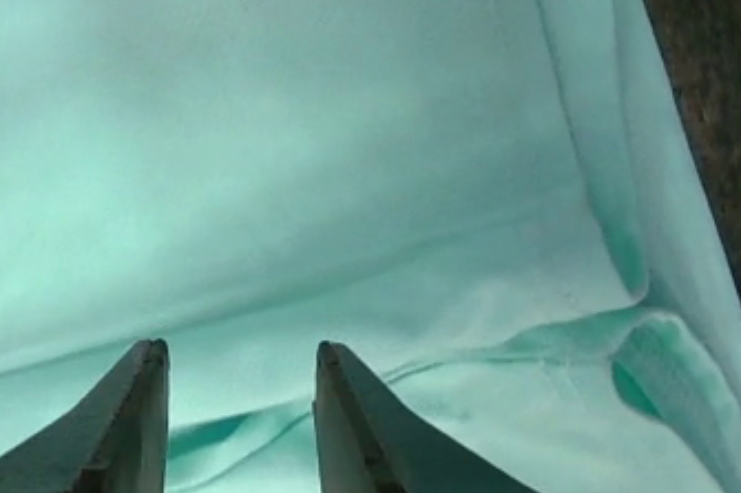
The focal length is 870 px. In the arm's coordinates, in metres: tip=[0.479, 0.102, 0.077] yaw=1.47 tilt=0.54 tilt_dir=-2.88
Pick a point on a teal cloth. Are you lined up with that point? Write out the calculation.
Teal cloth: pixel (299, 89)
Going straight down, the gripper lands at: (295, 235)
Offset right in the image ~ 0.000 m
Offset up in the image ~ 0.035 m
Image right, in the arm's axes = (cos(yaw), sin(yaw)) = (cos(1.47), sin(1.47)) = (0.101, 0.995)
Image up, in the arm's axes = (-sin(yaw), cos(yaw)) = (-0.995, 0.101)
Move = offset right * image right + offset up * image up = 0.000 * (0.101, 0.995) + 0.035 * (-0.995, 0.101) = (-0.035, 0.004) m
Goal = tip + move = (0.479, 0.102) + (-0.035, 0.004) = (0.444, 0.106) m
Length of the move = sqrt((-0.035)**2 + 0.004**2) = 0.035 m
Lined up (within 0.02 m)? 0.035 >= 0.02, so no
